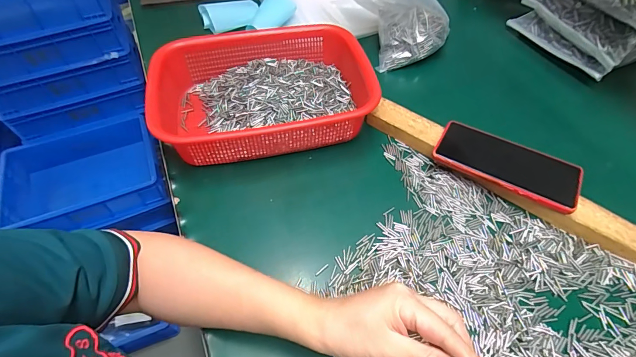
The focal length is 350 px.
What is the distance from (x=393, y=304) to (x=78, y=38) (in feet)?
3.439

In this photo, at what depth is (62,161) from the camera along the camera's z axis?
1.116m

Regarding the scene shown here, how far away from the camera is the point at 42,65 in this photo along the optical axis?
3.066 feet

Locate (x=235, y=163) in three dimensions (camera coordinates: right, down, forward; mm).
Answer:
(-109, -20, 466)

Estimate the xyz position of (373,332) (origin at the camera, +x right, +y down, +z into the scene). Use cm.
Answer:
(4.0, 11.2, 25.8)

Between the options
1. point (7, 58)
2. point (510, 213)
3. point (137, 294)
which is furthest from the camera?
point (7, 58)

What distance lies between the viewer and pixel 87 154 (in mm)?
1144

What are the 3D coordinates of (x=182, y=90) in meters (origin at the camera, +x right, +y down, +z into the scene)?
(-0.204, -0.133, 0.533)

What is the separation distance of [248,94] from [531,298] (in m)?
0.425

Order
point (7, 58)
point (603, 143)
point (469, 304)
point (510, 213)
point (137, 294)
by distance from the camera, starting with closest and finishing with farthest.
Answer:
point (137, 294) < point (469, 304) < point (510, 213) < point (603, 143) < point (7, 58)

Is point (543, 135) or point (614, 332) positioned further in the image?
point (543, 135)

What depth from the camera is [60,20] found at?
87.5 centimetres

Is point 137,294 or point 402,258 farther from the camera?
point 402,258

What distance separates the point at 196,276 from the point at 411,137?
32.1 centimetres

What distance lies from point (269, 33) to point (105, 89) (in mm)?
761

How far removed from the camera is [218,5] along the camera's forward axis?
0.654 meters

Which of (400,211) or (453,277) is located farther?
(400,211)

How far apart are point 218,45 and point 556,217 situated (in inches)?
19.76

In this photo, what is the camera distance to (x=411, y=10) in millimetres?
552

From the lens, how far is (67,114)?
3.452 feet

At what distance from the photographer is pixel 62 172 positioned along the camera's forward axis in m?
1.123

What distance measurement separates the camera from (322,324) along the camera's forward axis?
27.1cm

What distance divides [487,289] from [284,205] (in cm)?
24.0
